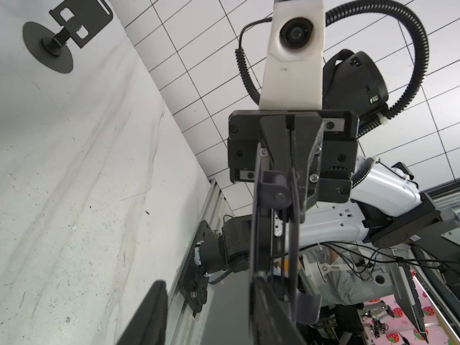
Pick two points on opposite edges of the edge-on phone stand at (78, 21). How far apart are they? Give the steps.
Physical size ~ 14.0 cm
Endpoints: (35, 57), (104, 0)
Apparent size = sqrt((104 - 35)**2 + (57 - 0)**2) = 89 px
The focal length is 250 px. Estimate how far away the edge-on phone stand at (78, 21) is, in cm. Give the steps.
Distance from the camera = focal length * physical size / apparent size = 250 * 14.0 / 89 = 39.3 cm
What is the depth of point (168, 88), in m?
0.75
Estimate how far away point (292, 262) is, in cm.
10.6
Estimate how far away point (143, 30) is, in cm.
71.7
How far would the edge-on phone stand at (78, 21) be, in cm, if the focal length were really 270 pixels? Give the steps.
Distance from the camera = focal length * physical size / apparent size = 270 * 14.0 / 89 = 42.5 cm
